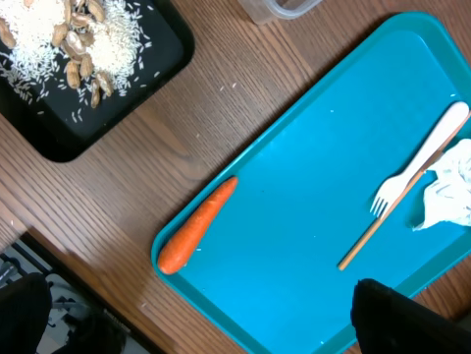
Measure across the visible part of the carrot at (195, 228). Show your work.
True span ≈ 13.5 cm
Endpoints: (161, 271), (236, 178)
Span in pixels = √((236 − 161)² + (271 − 178)²) = 119 px
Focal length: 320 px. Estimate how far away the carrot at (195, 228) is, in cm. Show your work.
Distance = focal length × true span / span in pixels = 320 × 13.5 / 119 = 36.3 cm
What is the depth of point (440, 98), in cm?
35.9
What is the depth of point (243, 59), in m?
0.335
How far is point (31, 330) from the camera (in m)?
0.086
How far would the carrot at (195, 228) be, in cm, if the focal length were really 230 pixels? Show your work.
Distance = focal length × true span / span in pixels = 230 × 13.5 / 119 = 26.1 cm
